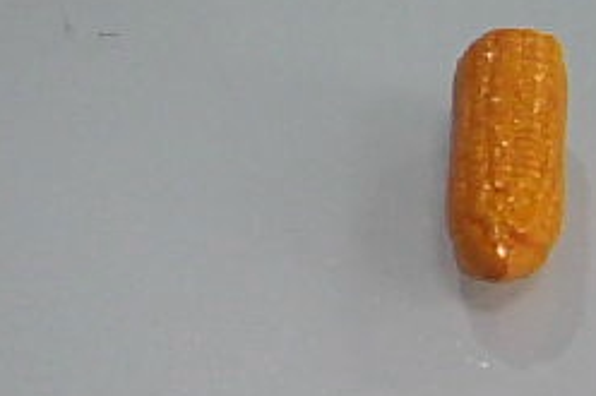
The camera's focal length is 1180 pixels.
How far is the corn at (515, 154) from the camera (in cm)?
40.7
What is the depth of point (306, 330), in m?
0.376
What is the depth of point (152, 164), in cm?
45.5
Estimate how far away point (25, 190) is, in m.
0.439
